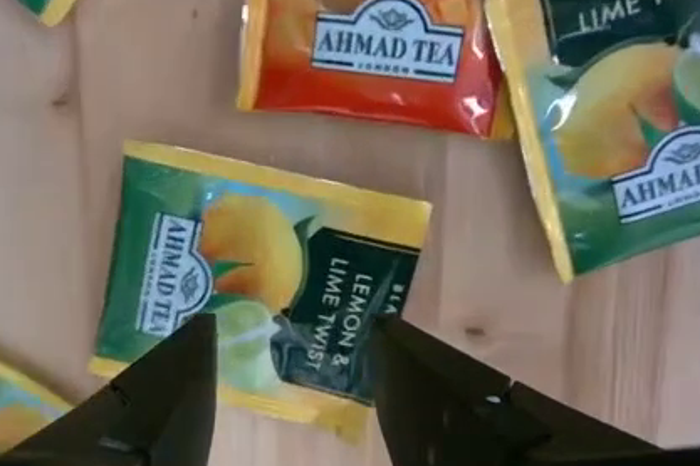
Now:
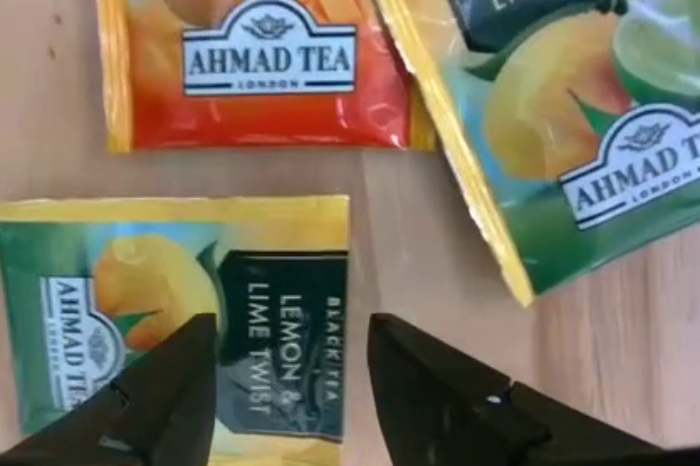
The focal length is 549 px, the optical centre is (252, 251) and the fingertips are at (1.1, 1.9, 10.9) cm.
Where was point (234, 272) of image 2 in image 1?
[322, 245]
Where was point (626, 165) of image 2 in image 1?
[668, 174]
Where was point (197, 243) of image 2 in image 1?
[296, 214]
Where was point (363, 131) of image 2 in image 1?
[454, 118]
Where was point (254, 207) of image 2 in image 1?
[351, 194]
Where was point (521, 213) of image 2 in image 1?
[574, 204]
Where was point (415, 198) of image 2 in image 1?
[487, 180]
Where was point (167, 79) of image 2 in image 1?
[297, 52]
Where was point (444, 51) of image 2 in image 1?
[533, 59]
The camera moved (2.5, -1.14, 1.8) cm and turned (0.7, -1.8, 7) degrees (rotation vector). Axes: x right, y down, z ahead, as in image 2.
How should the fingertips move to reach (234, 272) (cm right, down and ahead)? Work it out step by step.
In image 1: (322, 245)
Lens distortion: small
With the camera's turn undone = (322, 245) rotated by (-0.7, 1.8, -7) degrees = (339, 242)
Parallax in x = 339 - 234 = 105 px
Pixels from centre = 339 - 252 = 87 px
Depth = (focal length × move right - pixels from centre × move ahead) / parallax = (549 × 2.5 - 87 × 1.8) / 105 = (1372.5 - 156.6) / 105 = 1215.9 / 105 = 11.6 cm
Right of the camera = (x - centre x) × depth / focal length = (234 - 252) × 11.6 / 549 = -0.4 cm
Down from the camera = (y - centre y) × depth / focal length = (272 - 251) × 11.6 / 549 = 0.4 cm
From the fingertips = (right, down, depth) - fingertips = (-0.4, 0.4, 11.6) - (1.1, 1.9, 10.9) = (-1.5, -1.5, 0.7) cm
Between the fingers? maybe
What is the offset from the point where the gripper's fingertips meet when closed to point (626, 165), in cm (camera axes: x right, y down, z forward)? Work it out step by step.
In image 1: (668, 174)
Lens distortion: small
With the camera's turn undone = (668, 174) rotated by (-0.7, 1.8, -7) degrees = (682, 127)
Parallax in x = 682 - 626 = 56 px
Pixels from centre = 682 - 252 = 430 px
Depth = (focal length × move right - pixels from centre × move ahead) / parallax = (549 × 2.5 - 430 × 1.8) / 56 = (1372.5 - 774) / 56 = 598.5 / 56 = 10.7 cm
Right of the camera = (x - centre x) × depth / focal length = (626 - 252) × 10.7 / 549 = 7.3 cm
Down from the camera = (y - centre y) × depth / focal length = (165 - 251) × 10.7 / 549 = -1.7 cm
From the fingertips = (right, down, depth) - fingertips = (7.3, -1.7, 10.7) - (1.1, 1.9, 10.9) = (6.2, -3.6, -0.2) cm
Between the fingers? no
